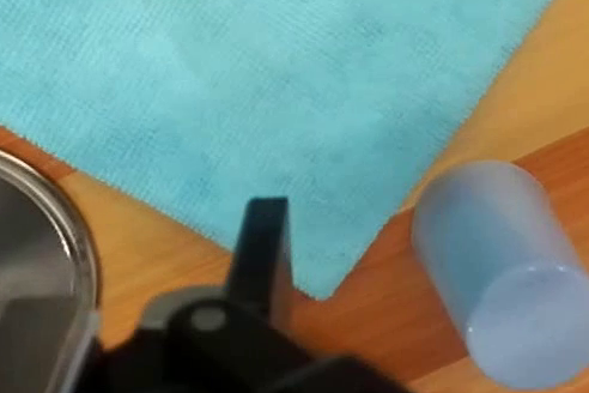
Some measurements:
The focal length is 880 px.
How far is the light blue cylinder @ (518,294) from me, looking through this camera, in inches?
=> Around 9.5 in.
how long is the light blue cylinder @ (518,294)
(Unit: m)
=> Around 0.076 m.
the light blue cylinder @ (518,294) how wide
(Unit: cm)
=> Around 4.0 cm.
